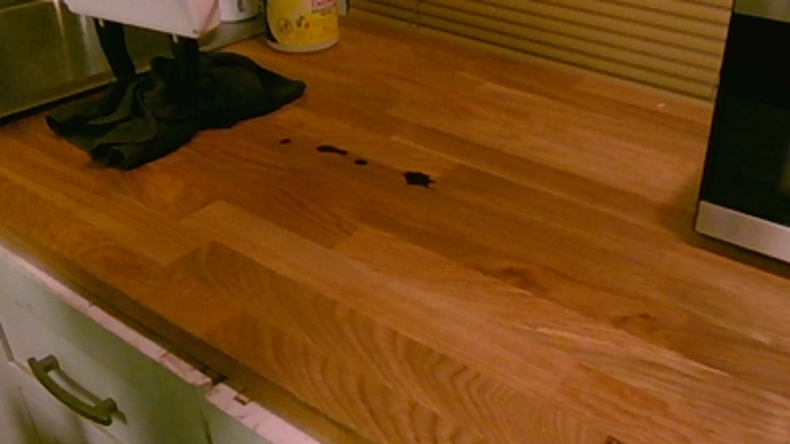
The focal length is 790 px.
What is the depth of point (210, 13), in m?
0.82
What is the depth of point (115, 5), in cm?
85.0
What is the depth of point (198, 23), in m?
0.81
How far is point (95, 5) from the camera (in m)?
0.86
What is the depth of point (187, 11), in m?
0.80
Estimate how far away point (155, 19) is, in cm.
83.1
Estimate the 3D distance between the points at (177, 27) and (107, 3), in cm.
9.9
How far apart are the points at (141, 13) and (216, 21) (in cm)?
8.2
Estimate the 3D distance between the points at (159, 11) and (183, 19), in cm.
3.3
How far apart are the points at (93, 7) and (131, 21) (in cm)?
5.5
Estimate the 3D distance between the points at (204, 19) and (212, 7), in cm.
1.7
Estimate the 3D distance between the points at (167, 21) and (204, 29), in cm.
4.2
